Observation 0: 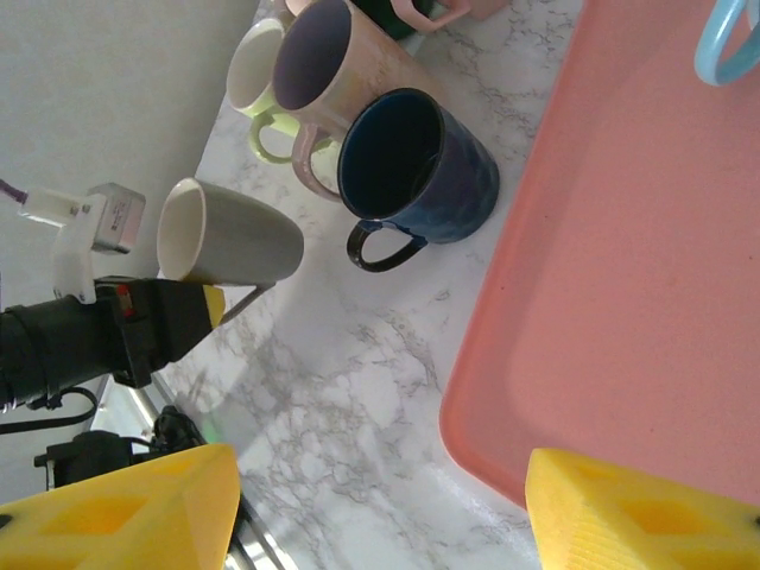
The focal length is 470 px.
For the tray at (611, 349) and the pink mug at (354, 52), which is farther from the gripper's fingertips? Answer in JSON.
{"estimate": "pink mug"}
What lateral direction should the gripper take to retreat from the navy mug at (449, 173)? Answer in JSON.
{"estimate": "left"}
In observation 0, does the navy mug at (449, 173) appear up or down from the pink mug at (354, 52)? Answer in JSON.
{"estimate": "down"}
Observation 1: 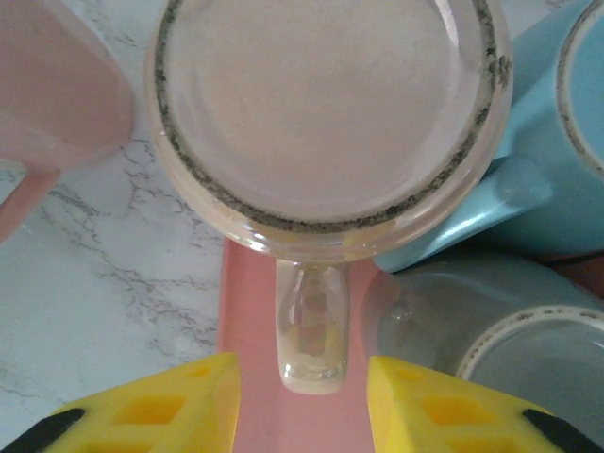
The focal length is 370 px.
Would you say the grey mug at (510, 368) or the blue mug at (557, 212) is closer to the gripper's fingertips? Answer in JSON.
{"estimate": "grey mug"}
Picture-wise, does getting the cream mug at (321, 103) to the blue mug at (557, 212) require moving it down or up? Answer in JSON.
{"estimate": "down"}
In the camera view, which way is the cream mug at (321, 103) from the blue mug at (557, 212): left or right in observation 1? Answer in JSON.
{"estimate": "left"}
